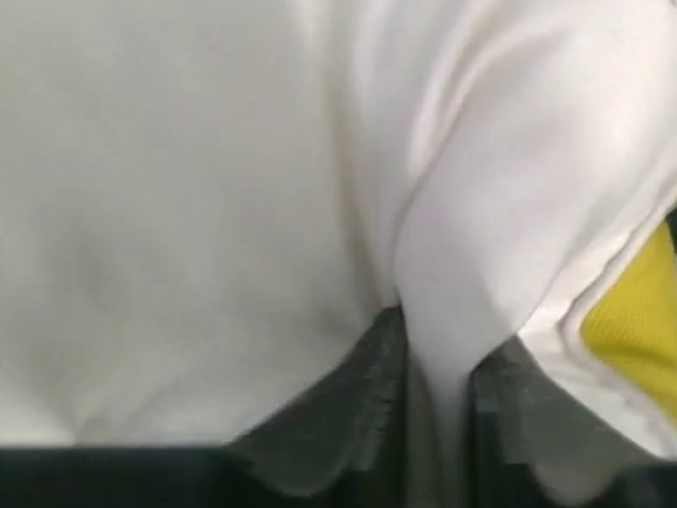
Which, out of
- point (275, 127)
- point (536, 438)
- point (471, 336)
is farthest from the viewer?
point (275, 127)

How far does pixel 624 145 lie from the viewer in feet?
0.41

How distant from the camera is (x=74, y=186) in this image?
0.15m

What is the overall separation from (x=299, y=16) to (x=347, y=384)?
2.80 inches

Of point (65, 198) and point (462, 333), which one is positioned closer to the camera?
point (462, 333)

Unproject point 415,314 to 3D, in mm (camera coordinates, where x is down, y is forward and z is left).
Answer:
(10, 125, -13)

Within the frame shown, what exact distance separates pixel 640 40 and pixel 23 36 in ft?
0.38

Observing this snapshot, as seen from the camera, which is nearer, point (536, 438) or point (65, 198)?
point (536, 438)

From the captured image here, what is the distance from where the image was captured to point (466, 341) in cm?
12.0

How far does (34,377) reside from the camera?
0.17 metres

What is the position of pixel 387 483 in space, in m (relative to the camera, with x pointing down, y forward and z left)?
(0.026, 0.084, -0.006)

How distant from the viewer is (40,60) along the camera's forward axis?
15.1cm

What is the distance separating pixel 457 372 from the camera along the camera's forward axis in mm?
120

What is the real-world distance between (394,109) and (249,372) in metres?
0.06

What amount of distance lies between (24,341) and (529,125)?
11.4 centimetres

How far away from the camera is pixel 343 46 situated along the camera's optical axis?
134 mm

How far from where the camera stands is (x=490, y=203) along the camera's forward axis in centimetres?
12.3

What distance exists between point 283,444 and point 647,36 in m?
0.10

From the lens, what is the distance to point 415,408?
0.12m

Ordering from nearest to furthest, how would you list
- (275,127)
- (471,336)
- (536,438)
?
(536,438) < (471,336) < (275,127)

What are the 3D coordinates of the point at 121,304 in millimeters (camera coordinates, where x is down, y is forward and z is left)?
(10, 159, 43)

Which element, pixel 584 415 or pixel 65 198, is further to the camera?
pixel 65 198
